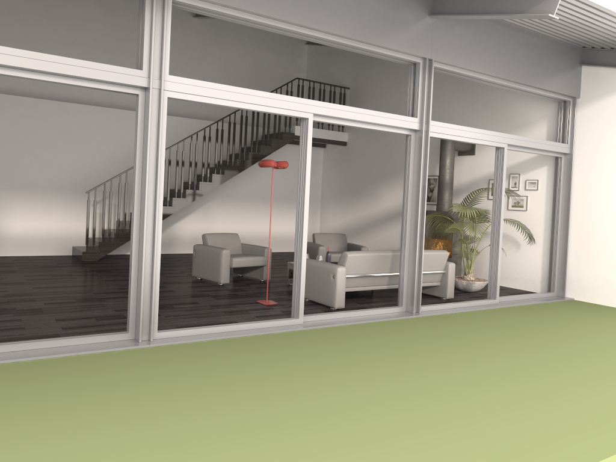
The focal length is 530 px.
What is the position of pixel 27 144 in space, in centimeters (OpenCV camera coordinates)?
(-530, -125, 1007)

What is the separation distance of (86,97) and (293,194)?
5.21 metres

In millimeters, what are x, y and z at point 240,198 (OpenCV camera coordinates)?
(-1596, -287, 12568)

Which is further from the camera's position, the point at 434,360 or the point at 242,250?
the point at 242,250

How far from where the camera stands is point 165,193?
1157 centimetres

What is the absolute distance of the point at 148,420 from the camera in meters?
3.08

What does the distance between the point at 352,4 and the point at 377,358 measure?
144 inches

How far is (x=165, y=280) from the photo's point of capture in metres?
8.06

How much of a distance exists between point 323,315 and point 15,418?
334cm

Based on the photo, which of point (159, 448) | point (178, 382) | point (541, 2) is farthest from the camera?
point (541, 2)

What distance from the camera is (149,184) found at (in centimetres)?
463

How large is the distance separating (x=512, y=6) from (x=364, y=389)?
13.4 ft

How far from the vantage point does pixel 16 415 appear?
10.1 feet

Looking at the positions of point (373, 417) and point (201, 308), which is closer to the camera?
point (373, 417)

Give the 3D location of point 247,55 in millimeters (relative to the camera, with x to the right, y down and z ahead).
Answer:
(-1544, -3951, 13612)

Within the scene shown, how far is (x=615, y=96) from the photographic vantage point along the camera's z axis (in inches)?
303

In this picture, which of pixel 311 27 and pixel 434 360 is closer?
pixel 434 360

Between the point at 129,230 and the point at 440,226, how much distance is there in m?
5.78

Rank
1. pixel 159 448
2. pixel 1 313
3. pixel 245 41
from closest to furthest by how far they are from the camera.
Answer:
pixel 159 448 < pixel 1 313 < pixel 245 41

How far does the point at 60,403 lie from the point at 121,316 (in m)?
2.38

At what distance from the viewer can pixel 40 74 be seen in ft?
13.8

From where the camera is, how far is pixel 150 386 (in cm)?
363

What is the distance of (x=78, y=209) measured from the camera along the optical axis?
10620 millimetres
